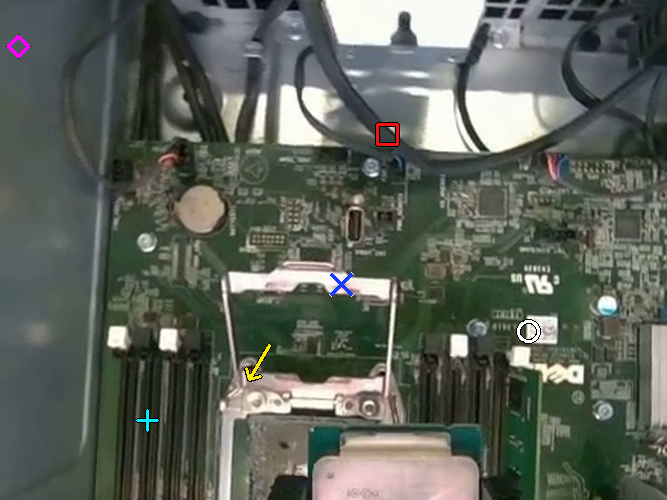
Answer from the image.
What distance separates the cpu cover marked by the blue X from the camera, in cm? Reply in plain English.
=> Maybe 23.0 centimetres.
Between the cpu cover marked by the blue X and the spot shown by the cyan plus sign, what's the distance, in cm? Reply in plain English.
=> Around 10.1 centimetres.
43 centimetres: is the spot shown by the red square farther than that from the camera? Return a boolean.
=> false
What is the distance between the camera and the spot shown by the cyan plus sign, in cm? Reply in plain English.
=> Around 25.0 centimetres.
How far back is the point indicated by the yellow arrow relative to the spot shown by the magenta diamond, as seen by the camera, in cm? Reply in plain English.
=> The point indicated by the yellow arrow is farther by 4.8 centimetres.
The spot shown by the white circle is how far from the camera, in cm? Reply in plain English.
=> About 24.8 centimetres from the camera.
